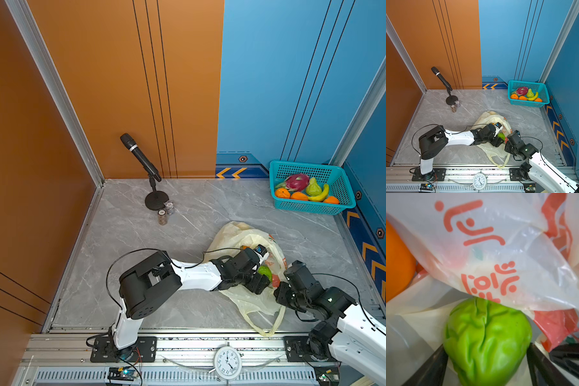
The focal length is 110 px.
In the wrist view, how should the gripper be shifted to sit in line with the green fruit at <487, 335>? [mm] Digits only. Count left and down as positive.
[-1, -31]
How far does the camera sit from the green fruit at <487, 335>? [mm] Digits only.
70
